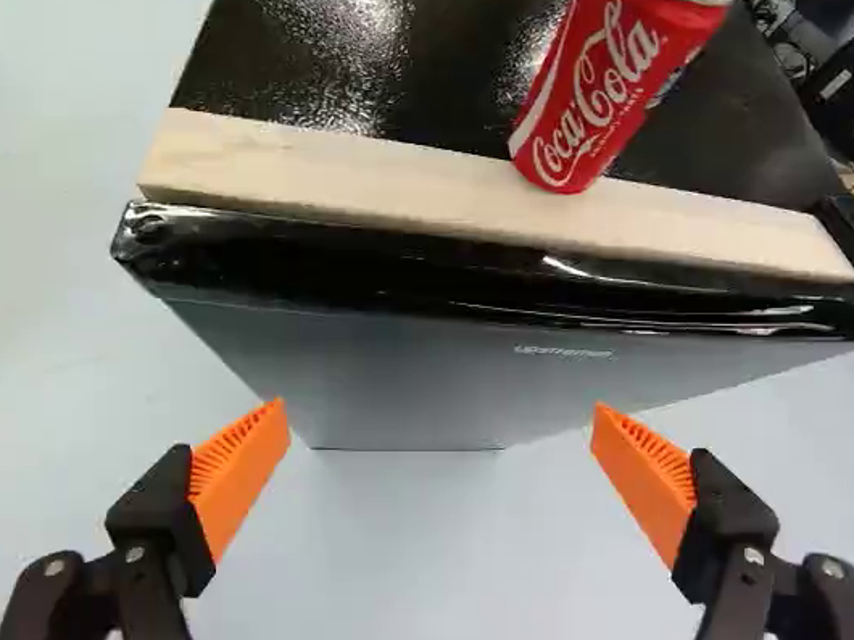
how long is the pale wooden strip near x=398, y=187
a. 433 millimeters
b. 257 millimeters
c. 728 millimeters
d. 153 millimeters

a. 433 millimeters

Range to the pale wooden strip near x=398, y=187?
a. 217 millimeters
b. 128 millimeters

a. 217 millimeters

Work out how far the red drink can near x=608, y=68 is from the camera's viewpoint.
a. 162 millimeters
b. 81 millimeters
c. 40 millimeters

a. 162 millimeters

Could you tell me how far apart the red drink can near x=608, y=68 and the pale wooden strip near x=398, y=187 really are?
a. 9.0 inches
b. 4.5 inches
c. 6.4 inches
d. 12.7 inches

b. 4.5 inches

